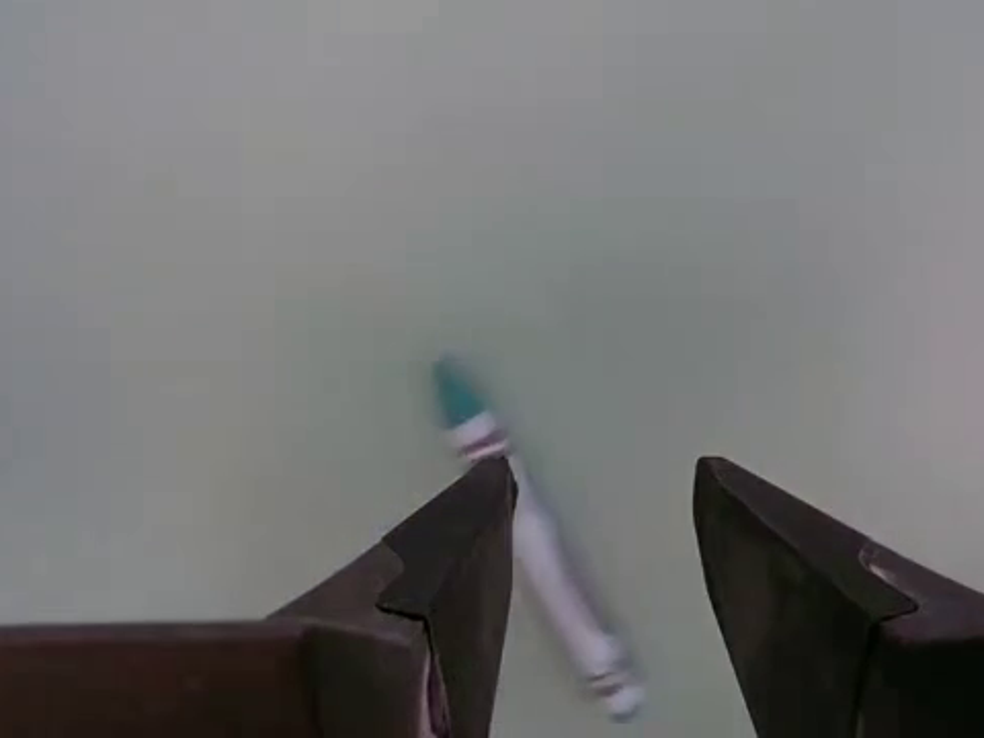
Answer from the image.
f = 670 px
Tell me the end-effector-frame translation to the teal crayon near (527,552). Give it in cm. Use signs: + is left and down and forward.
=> (1.4, 3.2, 2.9)
